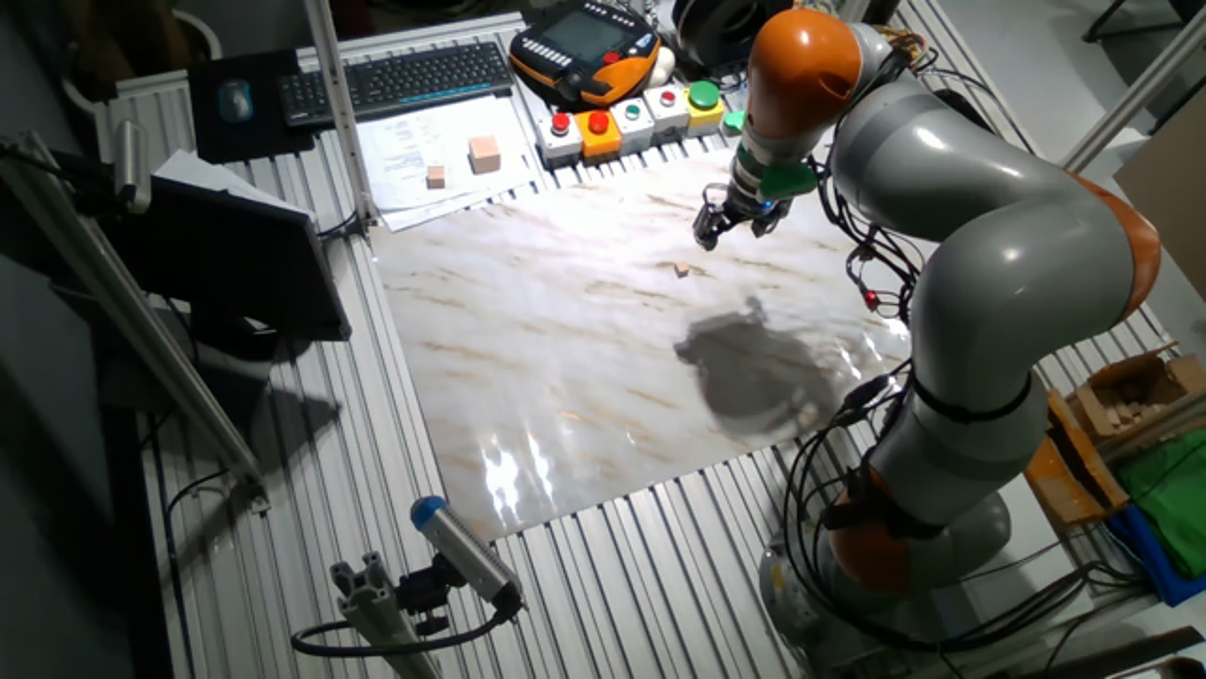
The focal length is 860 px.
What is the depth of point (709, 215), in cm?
123.4
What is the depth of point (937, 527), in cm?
90.6
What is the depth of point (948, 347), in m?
0.742
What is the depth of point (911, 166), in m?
0.826
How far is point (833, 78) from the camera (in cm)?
96.3
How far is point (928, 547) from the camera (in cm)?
92.4
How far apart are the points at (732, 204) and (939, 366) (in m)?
0.520
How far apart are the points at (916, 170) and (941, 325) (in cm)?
17.5
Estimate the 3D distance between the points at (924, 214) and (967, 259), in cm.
13.6
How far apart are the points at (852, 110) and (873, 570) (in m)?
0.502
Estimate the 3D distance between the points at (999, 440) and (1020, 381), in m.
0.077
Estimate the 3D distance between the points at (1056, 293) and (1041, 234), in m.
0.051
